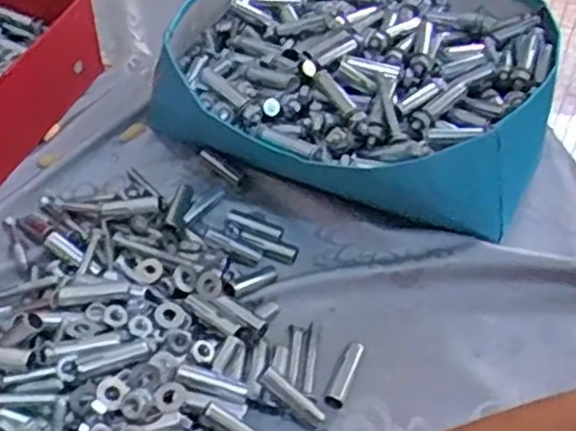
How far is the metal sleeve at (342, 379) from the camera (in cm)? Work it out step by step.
Edge pixels: (356, 342), (331, 407)
Real size ≈ 3.9 cm
Size in pixels = √((356 − 331)² + (407 − 342)²) = 70 px
Focal length ≈ 730 px
Distance from the camera = focal length × real size ÷ size in pixels = 730 × 3.9 ÷ 70 = 40.7 cm
